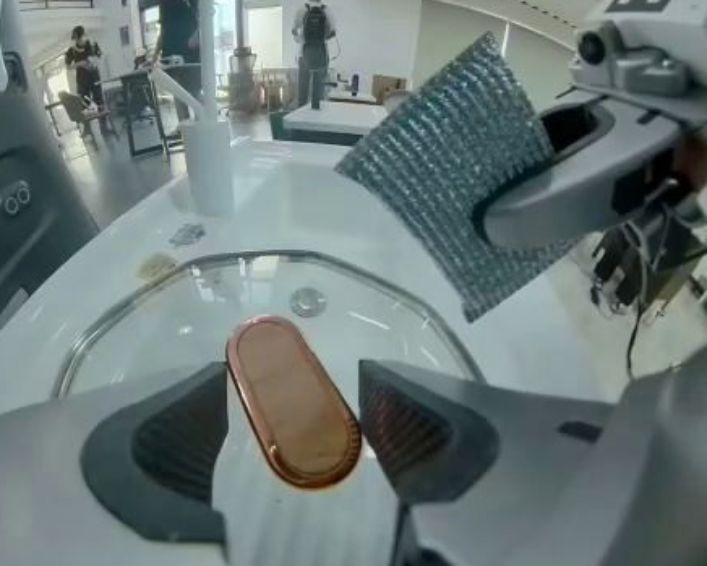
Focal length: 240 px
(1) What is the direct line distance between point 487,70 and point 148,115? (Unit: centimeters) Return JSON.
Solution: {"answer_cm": 398.3}
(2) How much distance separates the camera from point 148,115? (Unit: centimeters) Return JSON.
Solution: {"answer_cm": 199.9}
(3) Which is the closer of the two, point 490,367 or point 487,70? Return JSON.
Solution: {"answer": "point 487,70"}
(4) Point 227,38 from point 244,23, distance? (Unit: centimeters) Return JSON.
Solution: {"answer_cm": 41.7}
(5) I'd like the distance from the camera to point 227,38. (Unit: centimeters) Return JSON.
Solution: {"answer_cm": 251.9}
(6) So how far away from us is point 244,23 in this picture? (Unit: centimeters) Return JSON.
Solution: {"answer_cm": 237.2}
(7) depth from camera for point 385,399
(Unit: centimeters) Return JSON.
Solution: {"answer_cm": 8.4}
